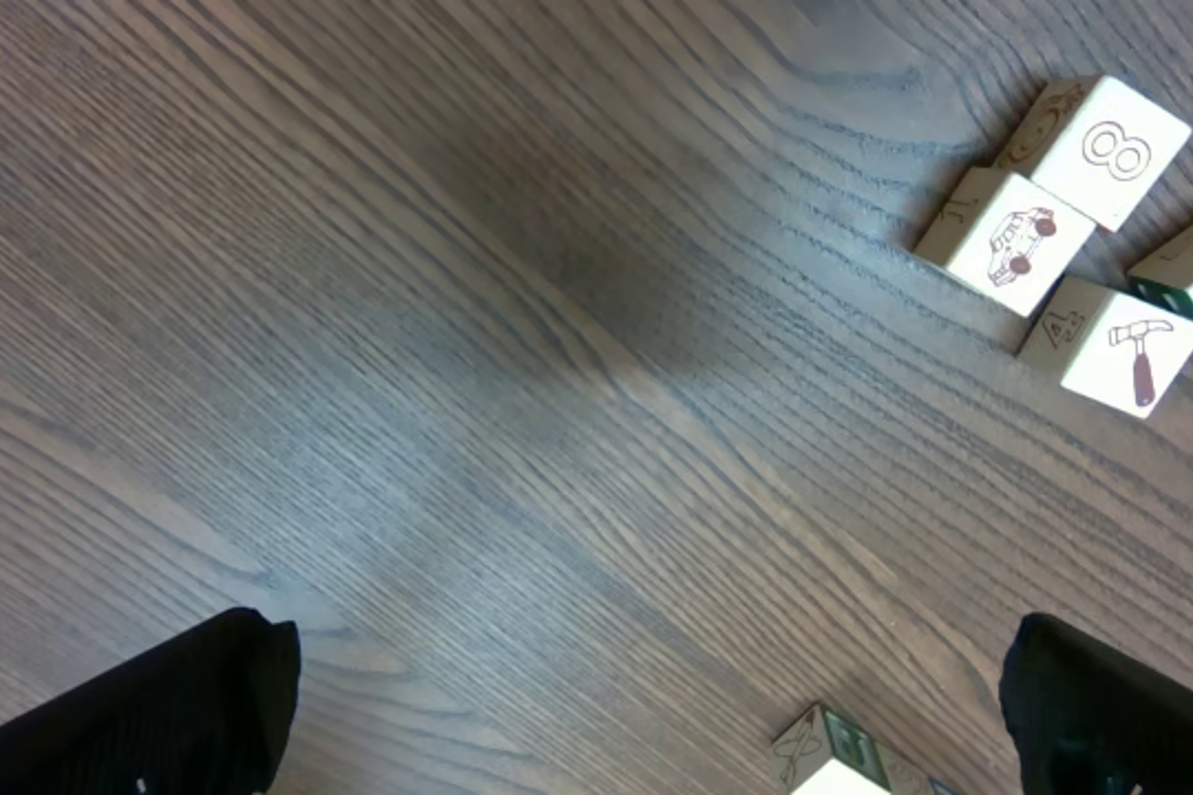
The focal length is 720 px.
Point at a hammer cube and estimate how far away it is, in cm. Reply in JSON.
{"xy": [1112, 343], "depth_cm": 20.7}
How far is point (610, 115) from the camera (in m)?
0.219
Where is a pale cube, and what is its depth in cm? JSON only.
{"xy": [1096, 140], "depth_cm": 18.8}
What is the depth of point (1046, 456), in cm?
25.2
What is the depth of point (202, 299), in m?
0.243
